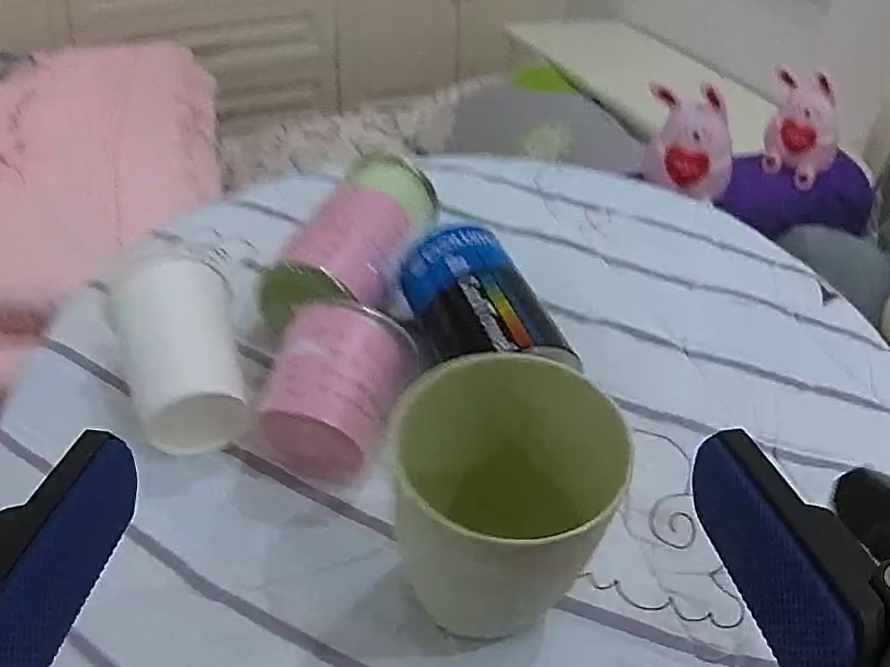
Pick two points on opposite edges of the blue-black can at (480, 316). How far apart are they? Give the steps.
Physical span ≈ 6.0 cm
Edges: (430, 351), (528, 284)
Apparent span = √((528 - 430)² + (351 - 284)²) = 119 px
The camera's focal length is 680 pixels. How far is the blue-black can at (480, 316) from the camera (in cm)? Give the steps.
Distance = focal length · physical span / apparent span = 680 · 6.0 / 119 = 34.3 cm
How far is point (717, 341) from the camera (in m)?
0.382
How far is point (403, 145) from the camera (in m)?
1.522
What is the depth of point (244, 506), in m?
0.291
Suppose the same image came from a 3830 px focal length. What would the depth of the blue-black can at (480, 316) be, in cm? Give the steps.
Distance = focal length · physical span / apparent span = 3830 · 6.0 / 119 = 193.1 cm
